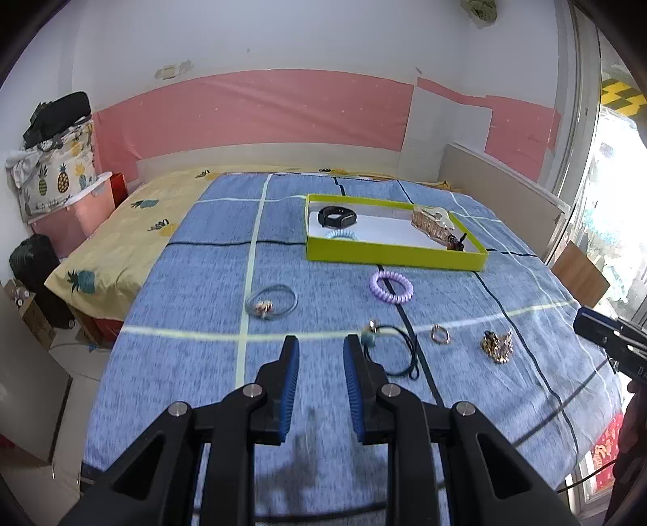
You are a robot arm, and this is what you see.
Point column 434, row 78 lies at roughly 1.034 metres from the camera.
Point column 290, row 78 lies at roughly 1.043 metres from the camera.
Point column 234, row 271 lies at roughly 0.283 metres from the camera.
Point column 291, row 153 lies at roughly 1.344 metres from the camera.
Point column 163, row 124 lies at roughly 1.084 metres from the camera.
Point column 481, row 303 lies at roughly 0.281 metres from the camera.
